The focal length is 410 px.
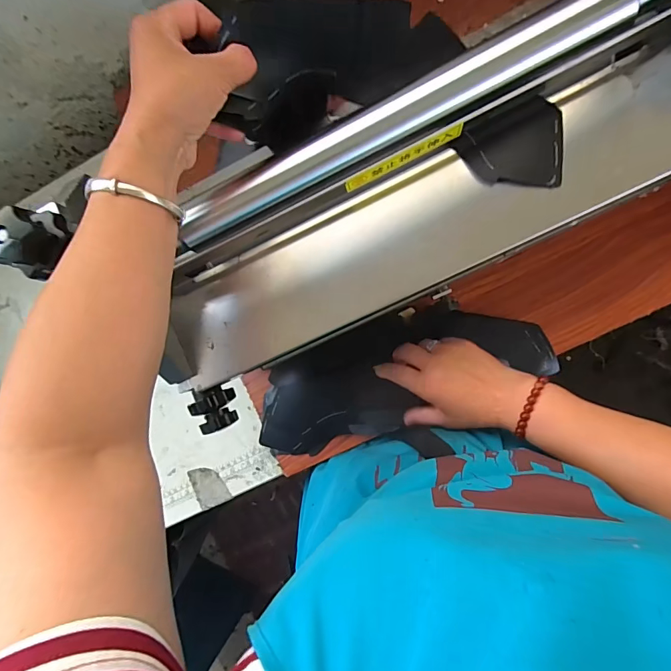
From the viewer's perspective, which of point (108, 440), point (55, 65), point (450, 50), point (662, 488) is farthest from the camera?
point (55, 65)

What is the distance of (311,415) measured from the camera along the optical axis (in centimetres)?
55.0

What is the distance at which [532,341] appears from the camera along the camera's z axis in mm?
516

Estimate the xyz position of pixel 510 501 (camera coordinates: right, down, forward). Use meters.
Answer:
(0.102, 0.097, 0.241)

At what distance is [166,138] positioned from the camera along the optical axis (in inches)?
10.56

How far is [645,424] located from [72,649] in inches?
15.78

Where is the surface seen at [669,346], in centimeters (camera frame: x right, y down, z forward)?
(90.1, 3.0, 111.2)

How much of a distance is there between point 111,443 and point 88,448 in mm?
13

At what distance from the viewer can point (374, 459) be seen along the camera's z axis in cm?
42.3

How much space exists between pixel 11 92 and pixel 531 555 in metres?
0.768

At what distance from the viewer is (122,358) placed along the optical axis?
252 millimetres

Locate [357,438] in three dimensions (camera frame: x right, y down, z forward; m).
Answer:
(0.030, 0.138, 0.553)

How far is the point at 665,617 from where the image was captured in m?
0.157

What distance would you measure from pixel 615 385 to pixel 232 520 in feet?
3.972

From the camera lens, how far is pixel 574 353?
46.05 inches

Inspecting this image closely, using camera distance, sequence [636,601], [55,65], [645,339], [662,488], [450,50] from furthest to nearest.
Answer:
[645,339] → [55,65] → [450,50] → [662,488] → [636,601]

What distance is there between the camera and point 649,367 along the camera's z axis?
1.102m

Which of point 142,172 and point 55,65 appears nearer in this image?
point 142,172

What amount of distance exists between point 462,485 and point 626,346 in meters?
1.113

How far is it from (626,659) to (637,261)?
501 millimetres

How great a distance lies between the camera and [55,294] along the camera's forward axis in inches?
9.35

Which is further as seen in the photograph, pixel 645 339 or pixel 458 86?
pixel 645 339

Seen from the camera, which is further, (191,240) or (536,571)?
(191,240)
